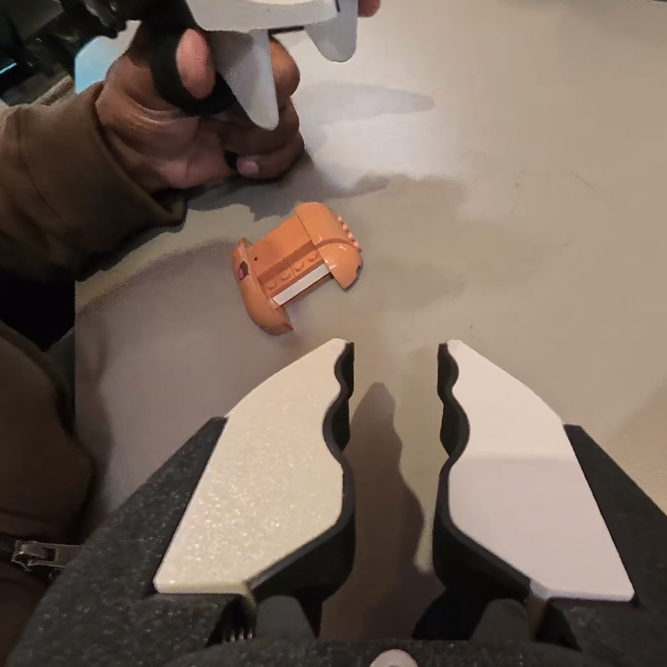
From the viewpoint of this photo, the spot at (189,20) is 0.19 m away.
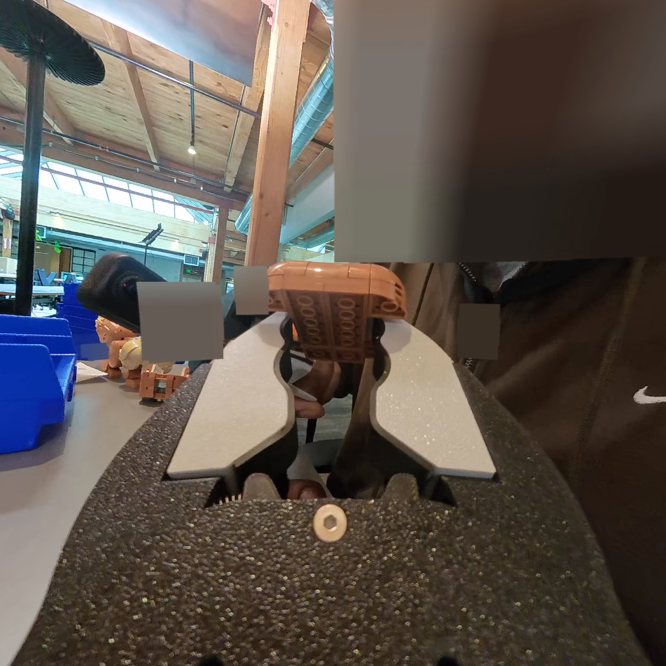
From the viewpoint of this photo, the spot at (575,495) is 0.16 m away.
